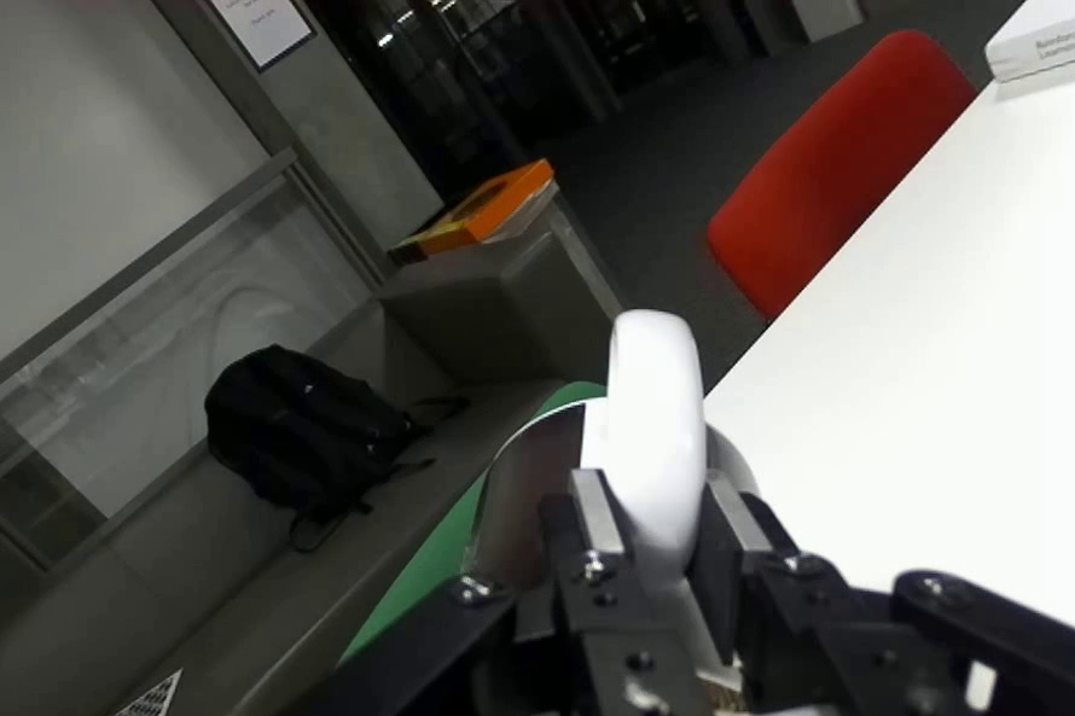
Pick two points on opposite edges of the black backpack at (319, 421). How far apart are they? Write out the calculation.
True size ≈ 35.0 cm
Edges: (250, 483), (364, 382)
Size in the image = √((364 - 250)² + (483 - 382)²) = 152 px
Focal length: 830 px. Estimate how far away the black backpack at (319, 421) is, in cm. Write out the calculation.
Distance from the camera = focal length × true size / size in the image = 830 × 35.0 / 152 = 191.1 cm
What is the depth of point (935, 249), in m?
0.623
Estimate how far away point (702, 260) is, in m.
2.858
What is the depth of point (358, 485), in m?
1.824
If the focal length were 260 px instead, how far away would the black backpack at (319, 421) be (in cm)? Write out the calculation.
Distance from the camera = focal length × true size / size in the image = 260 × 35.0 / 152 = 59.9 cm
